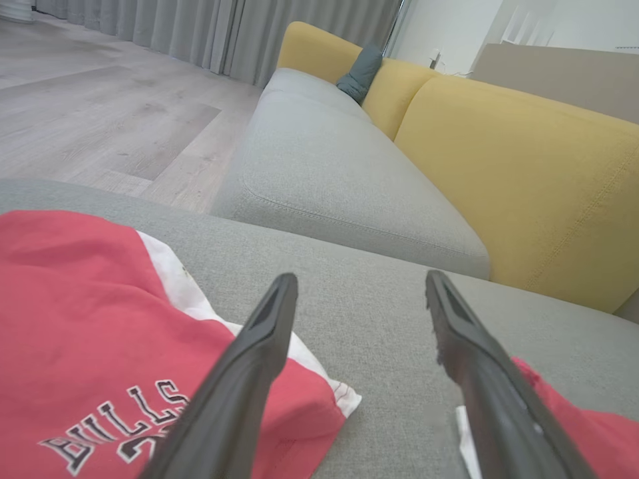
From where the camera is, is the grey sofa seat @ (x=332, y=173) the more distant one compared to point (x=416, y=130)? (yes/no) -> No
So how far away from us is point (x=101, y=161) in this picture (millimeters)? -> 1148 millimeters
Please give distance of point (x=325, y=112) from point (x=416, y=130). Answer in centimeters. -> 39 centimeters
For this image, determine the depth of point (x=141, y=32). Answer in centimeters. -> 314 centimeters
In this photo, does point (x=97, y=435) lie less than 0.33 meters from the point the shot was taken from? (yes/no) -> Yes
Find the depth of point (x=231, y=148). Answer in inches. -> 65 inches
